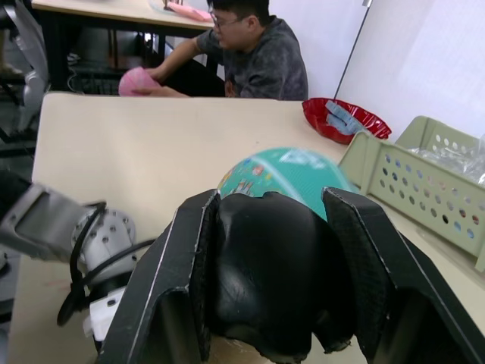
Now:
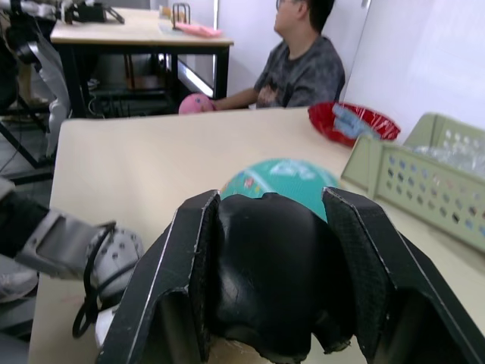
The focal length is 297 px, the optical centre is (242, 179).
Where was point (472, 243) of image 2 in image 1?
[459, 245]
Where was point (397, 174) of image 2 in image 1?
[391, 173]
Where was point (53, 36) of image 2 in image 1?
[35, 1]
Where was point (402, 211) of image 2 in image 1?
[393, 210]
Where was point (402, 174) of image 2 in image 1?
[396, 173]
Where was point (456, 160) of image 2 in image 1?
[445, 164]
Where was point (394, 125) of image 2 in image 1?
[386, 125]
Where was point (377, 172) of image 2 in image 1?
[372, 170]
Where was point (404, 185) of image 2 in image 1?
[397, 185]
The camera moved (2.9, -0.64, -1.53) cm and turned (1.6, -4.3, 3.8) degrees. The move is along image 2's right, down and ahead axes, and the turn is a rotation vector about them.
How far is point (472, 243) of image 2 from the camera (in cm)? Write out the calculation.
Match in image 1: (459, 245)
Lens distortion: too large to triangulate
Estimated depth ≈ 43.4 cm
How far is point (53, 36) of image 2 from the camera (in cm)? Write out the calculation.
Match in image 1: (35, 1)
Lens distortion: small
With the camera's turn undone = (35, 1) rotated by (-1.6, 4.3, -3.8) degrees = (59, 33)
Parallax in x = 59 - 53 = 6 px, too small to triangulate
Estimated depth ≈ 117.6 cm
